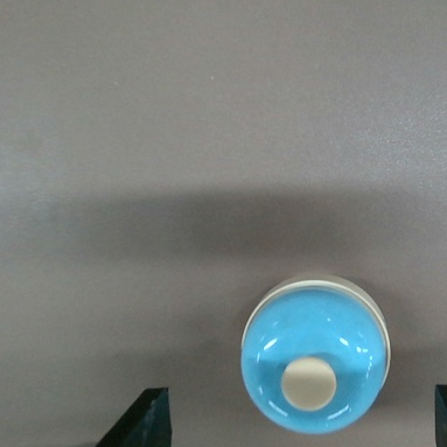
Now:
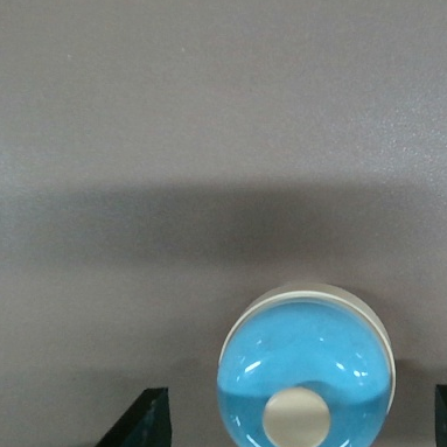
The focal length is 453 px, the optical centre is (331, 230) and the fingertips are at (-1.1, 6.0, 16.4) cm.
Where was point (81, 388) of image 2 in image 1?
[122, 364]
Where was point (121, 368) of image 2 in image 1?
[157, 347]
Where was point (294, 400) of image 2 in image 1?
[307, 366]
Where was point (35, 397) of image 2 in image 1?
[83, 372]
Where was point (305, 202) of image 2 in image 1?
[314, 206]
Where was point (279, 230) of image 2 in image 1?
[292, 229]
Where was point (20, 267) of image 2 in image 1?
[72, 261]
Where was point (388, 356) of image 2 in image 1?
[383, 334]
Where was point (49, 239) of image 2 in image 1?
[97, 237]
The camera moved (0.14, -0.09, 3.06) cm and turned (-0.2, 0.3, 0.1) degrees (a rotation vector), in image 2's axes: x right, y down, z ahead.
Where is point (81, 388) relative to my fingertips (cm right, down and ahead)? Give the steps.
Same point in image 1: (122, 364)
Lens distortion: small
With the camera's turn undone = (122, 364) rotated by (0.2, -0.3, -0.1) degrees = (120, 363)
Parallax in x = 120 − 81 = 39 px
Pixels from centre = 120 − 331 = -211 px
Depth = (focal length × move right − pixels from centre × move ahead) ÷ parallax = (453 × 0.14 − (-211) × 3.06) ÷ 39 = (63.42 − (-645.66)) ÷ 39 = 709.08 ÷ 39 = 18.2 cm
Right of the camera ≈ -10.2 cm
Down from the camera ≈ 6.4 cm
From the fingertips = (right, down, depth) − fingertips = (-10.2, 6.4, 18.2) − (-1.1, 6.0, 16.4) = (-9.1, 0.4, 1.8) cm
Between the fingers? no
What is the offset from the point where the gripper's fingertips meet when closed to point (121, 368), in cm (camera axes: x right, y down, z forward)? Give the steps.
Same point in image 1: (157, 347)
Lens distortion: small
With the camera's turn undone = (157, 347) rotated by (0.2, -0.3, -0.1) degrees = (155, 346)
Parallax in x = 155 − 121 = 34 px
Pixels from centre = 155 − 331 = -176 px
Depth = (focal length × move right − pixels from centre × move ahead) ÷ parallax = (453 × 0.14 − (-176) × 3.06) ÷ 34 = (63.42 − (-538.56)) ÷ 34 = 601.98 ÷ 34 = 17.7 cm
Right of the camera = (x − centre x) × depth ÷ focal length = (121 − 331) × 17.7 ÷ 453 = -8.2 cm
Down from the camera = (y − centre y) × depth ÷ focal length = (368 − 230) × 17.7 ÷ 453 = 5.4 cm
From the fingertips = (right, down, depth) − fingertips = (-8.2, 5.4, 17.7) − (-1.1, 6.0, 16.4) = (-7.1, -0.6, 1.3) cm
Between the fingers? no
